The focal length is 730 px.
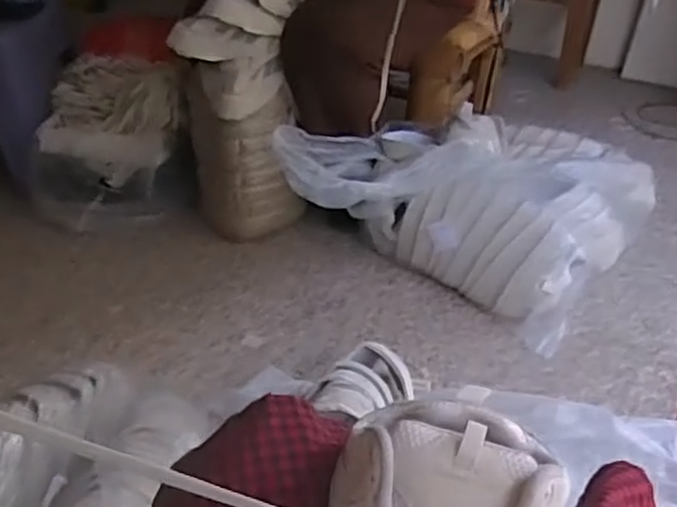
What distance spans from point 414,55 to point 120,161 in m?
0.568

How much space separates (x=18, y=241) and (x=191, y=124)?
15.19 inches

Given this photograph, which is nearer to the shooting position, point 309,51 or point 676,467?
point 676,467

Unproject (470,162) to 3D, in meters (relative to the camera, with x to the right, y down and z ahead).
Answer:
(0.213, -0.145, 1.234)

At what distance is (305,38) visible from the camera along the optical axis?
4.024ft

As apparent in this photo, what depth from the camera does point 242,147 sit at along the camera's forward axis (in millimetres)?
1261

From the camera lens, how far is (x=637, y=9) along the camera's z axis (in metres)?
1.946

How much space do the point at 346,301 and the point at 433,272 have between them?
0.160 metres

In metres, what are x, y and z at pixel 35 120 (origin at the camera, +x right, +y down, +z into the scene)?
(-0.582, -0.251, 1.385)

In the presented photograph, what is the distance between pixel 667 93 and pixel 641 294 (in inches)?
34.60

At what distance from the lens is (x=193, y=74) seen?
1.279 meters

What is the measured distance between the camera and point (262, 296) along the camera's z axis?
4.050 ft

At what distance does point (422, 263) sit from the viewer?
1.282 metres

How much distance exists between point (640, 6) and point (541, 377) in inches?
47.90

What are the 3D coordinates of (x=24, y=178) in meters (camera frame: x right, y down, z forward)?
(-0.611, -0.144, 1.391)

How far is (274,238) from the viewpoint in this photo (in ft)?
4.560

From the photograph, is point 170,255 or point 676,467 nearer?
point 676,467

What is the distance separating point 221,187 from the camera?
131.2 centimetres

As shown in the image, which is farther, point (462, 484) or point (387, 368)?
point (387, 368)

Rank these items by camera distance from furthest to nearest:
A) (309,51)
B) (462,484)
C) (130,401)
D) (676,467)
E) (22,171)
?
(22,171) > (309,51) > (676,467) > (130,401) > (462,484)

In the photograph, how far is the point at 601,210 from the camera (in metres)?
1.271

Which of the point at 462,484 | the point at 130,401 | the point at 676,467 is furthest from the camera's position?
the point at 676,467

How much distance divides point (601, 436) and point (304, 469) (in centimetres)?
69.9
